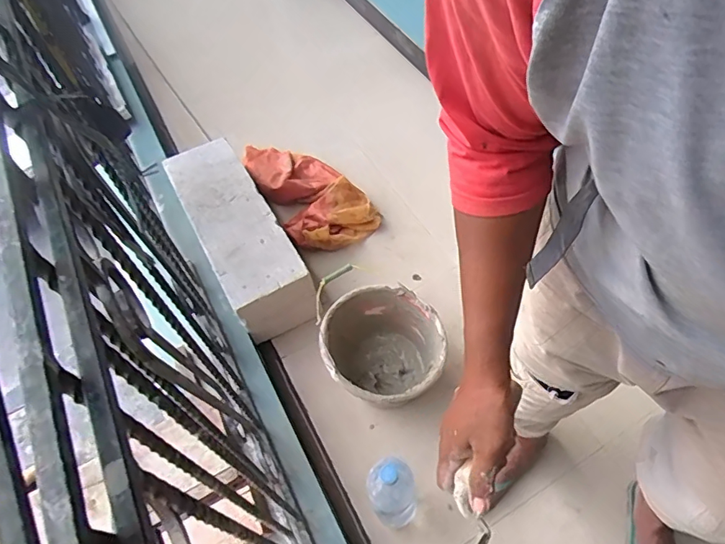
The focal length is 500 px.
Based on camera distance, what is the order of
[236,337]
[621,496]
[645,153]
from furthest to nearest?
[236,337] > [621,496] > [645,153]

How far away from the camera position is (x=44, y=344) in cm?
32.9

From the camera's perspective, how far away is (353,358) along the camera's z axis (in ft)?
4.130

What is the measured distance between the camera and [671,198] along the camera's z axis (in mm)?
230

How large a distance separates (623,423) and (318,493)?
705 mm

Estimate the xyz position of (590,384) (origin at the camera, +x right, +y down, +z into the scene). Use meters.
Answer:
(0.290, 0.143, 0.612)

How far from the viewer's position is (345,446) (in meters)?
1.180

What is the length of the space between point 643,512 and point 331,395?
0.735 metres

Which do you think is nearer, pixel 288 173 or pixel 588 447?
pixel 588 447

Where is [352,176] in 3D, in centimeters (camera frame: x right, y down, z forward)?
(-3.2, -32.0, 167.1)

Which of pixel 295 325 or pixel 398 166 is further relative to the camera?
pixel 398 166

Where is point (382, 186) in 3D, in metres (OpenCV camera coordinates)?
(0.068, -0.289, 1.687)

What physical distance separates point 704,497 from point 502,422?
14.28 inches

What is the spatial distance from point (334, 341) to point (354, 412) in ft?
0.654

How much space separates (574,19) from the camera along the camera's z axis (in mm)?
210

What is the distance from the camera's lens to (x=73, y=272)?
1.389 feet

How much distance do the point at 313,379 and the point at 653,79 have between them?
1180 millimetres

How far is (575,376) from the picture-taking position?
59.8cm

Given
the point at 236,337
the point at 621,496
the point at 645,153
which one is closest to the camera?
the point at 645,153

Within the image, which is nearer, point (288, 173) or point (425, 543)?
point (425, 543)

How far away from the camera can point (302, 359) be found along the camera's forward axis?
132.5 centimetres

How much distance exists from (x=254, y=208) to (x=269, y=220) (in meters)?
0.068

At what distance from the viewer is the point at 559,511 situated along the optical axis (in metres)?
1.066
